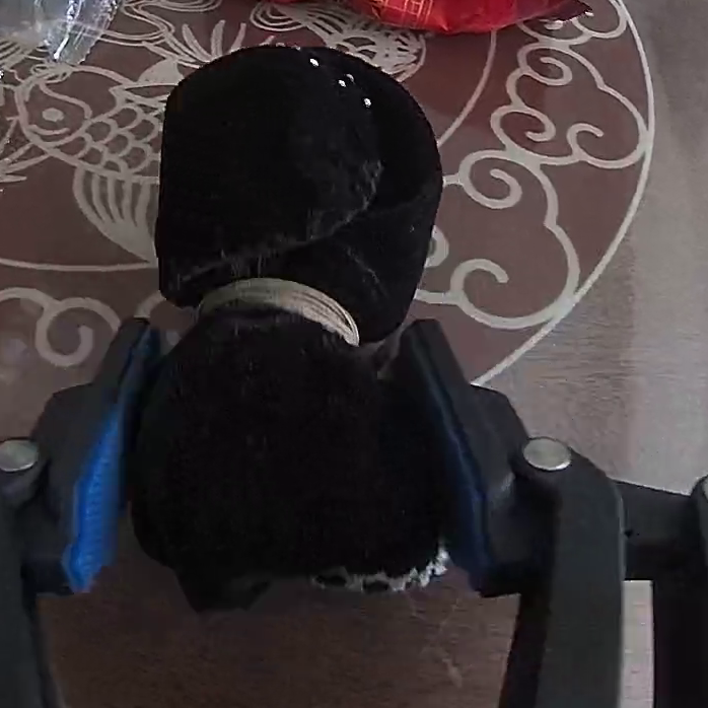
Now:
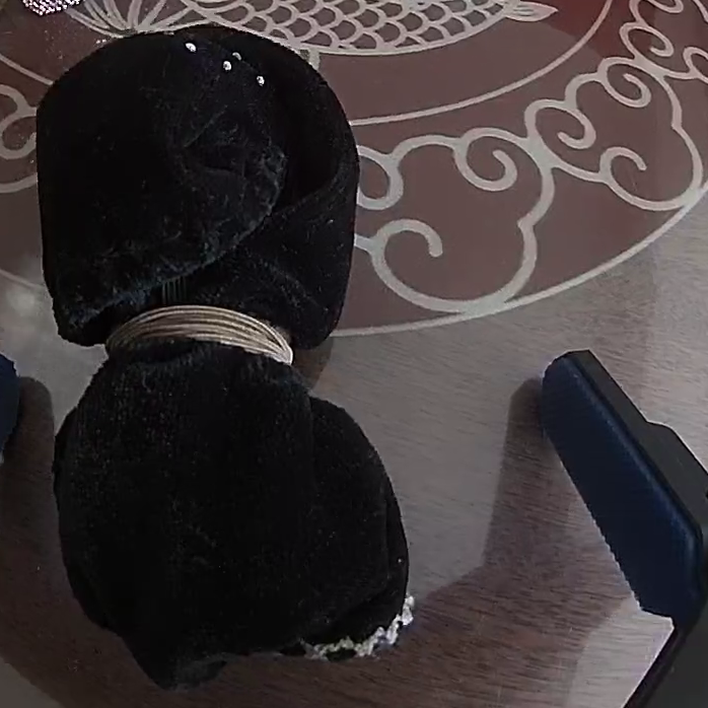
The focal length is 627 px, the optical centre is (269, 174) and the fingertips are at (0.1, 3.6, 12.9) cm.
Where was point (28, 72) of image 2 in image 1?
out of view
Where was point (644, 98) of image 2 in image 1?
[514, 196]
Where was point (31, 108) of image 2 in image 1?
out of view
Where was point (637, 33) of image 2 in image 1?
[512, 118]
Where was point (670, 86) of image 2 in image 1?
[548, 176]
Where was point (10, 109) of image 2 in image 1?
out of view
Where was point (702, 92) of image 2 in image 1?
[589, 176]
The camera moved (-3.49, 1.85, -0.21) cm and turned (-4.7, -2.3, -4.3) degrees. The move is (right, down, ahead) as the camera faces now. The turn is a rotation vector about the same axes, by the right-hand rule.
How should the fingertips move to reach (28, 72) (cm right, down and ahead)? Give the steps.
Same point in image 1: out of view, so can't triangulate
Depth ~ 15.3 cm
Right of the camera ~ -6.3 cm
Down from the camera ~ -2.6 cm
Offset = (right, down, depth) - fingertips = (-6.3, -2.6, 15.3) - (0.1, 3.6, 12.9) = (-6.4, -6.2, 2.4) cm
Between the fingers? no
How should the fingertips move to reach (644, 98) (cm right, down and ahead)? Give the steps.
Same point in image 1: (514, 196)
Lens distortion: too large to triangulate
Depth ~ 14.5 cm
Right of the camera ~ 10.0 cm
Down from the camera ~ -2.0 cm
Offset = (right, down, depth) - fingertips = (10.0, -2.0, 14.5) - (0.1, 3.6, 12.9) = (9.9, -5.6, 1.6) cm
Between the fingers? no
